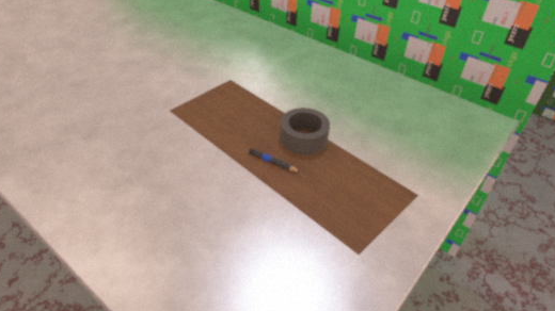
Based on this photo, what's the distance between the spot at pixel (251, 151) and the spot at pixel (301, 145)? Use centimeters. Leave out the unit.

11.0

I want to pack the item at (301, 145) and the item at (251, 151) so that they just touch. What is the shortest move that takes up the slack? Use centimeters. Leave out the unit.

4.4

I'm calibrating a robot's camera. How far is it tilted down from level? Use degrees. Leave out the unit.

43

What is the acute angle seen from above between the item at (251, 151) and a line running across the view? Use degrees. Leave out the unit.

29

